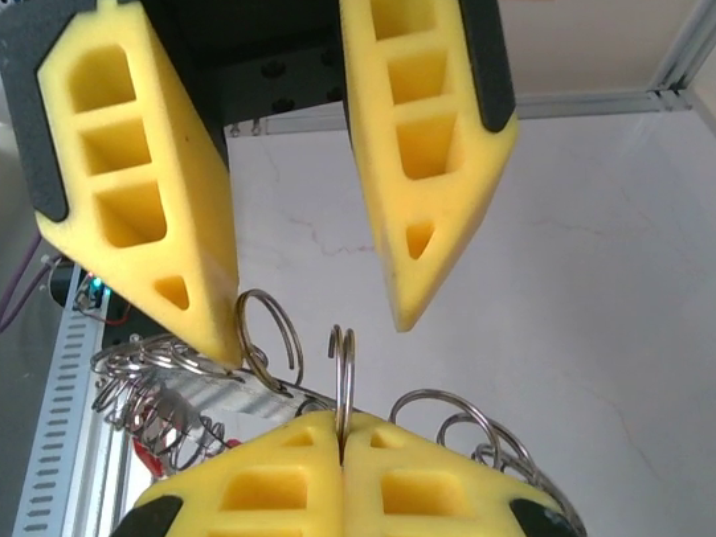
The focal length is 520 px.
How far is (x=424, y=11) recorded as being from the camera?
8.7 cm

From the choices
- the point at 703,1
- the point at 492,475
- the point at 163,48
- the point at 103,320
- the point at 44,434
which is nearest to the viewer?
the point at 492,475

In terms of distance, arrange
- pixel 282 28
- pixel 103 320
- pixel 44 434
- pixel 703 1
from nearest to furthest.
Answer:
pixel 282 28
pixel 44 434
pixel 103 320
pixel 703 1

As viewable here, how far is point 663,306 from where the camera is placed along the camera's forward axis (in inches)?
22.36

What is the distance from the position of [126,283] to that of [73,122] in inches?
1.10

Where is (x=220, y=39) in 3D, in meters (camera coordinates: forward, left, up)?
(0.120, 0.032, 0.054)

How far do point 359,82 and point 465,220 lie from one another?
2.9 cm

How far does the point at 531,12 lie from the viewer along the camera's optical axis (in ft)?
2.331

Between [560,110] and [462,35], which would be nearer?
[462,35]

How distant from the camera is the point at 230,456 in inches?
2.92

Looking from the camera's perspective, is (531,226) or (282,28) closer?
(282,28)

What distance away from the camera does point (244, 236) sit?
1.950 feet

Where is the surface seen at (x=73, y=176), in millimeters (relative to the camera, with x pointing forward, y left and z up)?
(83, 47, 15)

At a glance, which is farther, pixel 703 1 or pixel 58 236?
pixel 703 1

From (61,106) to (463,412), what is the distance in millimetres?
458

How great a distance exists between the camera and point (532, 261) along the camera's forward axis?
1.948 ft

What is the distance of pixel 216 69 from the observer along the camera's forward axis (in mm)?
124

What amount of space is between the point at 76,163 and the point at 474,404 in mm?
466

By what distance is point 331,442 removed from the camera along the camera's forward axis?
3.11 inches

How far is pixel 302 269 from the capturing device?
1.881ft

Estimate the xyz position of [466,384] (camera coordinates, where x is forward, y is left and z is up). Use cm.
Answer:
(50.9, -10.4, -11.1)

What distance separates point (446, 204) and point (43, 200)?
6.6 cm

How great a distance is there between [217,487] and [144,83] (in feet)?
0.207
